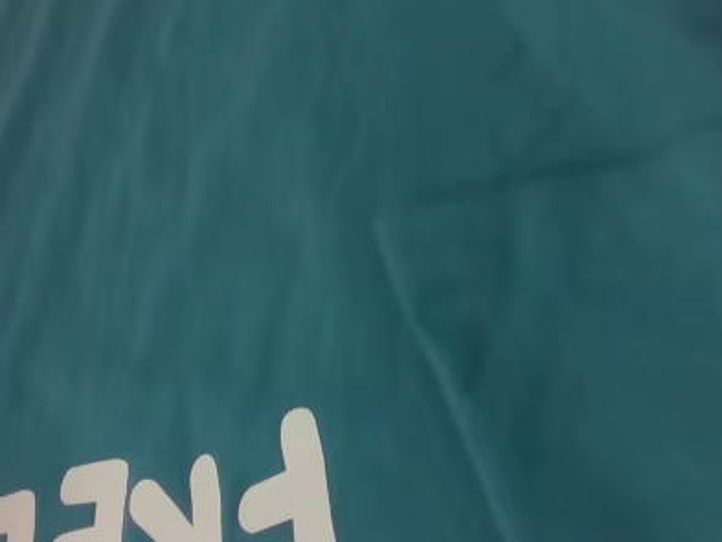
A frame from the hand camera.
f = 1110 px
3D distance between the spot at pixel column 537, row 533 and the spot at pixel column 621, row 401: 3 cm.
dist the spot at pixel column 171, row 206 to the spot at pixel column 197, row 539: 11 cm.
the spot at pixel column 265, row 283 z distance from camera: 32 cm.
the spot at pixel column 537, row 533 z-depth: 23 cm.
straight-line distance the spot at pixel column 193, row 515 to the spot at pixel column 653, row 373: 14 cm.
